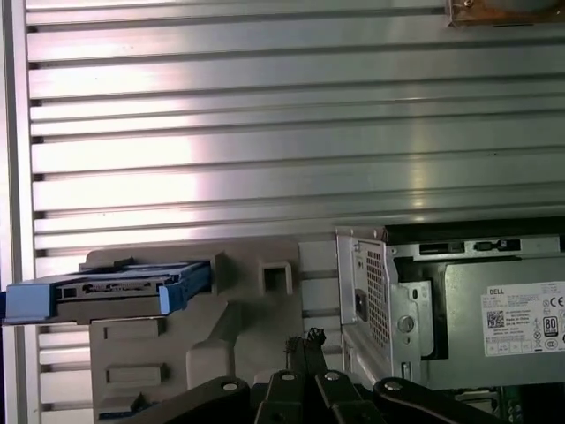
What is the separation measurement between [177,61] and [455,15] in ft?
0.986

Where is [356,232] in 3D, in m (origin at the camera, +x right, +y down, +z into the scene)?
(0.057, 0.013, 0.271)

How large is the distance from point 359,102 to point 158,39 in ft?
0.737

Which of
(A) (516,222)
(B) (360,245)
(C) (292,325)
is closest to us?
(A) (516,222)

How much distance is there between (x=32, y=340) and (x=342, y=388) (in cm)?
38.5

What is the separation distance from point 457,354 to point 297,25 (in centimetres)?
34.3

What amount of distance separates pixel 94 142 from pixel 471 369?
15.34 inches

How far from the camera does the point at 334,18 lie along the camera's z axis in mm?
372

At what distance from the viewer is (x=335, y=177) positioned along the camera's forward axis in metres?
0.370

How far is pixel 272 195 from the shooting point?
0.367 m

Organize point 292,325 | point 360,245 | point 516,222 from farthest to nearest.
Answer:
1. point 292,325
2. point 360,245
3. point 516,222

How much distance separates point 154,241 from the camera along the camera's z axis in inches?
14.30

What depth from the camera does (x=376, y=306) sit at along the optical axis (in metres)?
0.270

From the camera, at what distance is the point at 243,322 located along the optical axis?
0.357 meters

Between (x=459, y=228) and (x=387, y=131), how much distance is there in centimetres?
19.9

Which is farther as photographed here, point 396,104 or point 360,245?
point 396,104

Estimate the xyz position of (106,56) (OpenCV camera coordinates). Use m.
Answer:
(-0.188, -0.169, 0.368)

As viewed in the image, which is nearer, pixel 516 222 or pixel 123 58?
pixel 516 222

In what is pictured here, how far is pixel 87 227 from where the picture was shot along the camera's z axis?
0.363 meters

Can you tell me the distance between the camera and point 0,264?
36.0 centimetres

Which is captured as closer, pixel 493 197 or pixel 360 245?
pixel 360 245

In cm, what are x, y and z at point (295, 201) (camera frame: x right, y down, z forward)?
(1.3, -1.5, 36.8)

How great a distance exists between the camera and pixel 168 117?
36.7cm
